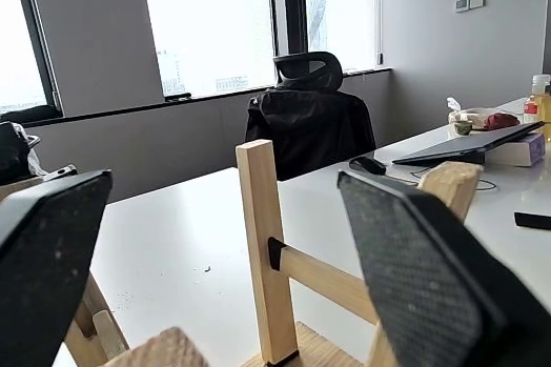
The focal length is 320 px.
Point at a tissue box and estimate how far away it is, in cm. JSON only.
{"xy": [525, 151], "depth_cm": 77.0}
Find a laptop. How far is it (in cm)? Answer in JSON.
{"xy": [467, 148], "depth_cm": 76.0}
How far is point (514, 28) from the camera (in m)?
1.82
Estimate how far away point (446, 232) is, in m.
0.06
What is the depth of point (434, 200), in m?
0.07
